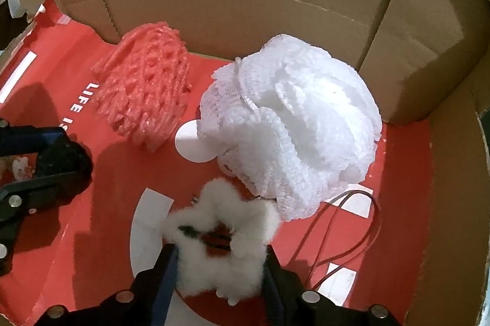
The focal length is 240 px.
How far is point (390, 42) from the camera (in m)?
0.090
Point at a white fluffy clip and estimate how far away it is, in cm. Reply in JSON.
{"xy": [252, 222], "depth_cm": 10.9}
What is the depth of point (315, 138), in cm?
8.7
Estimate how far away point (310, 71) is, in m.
0.083
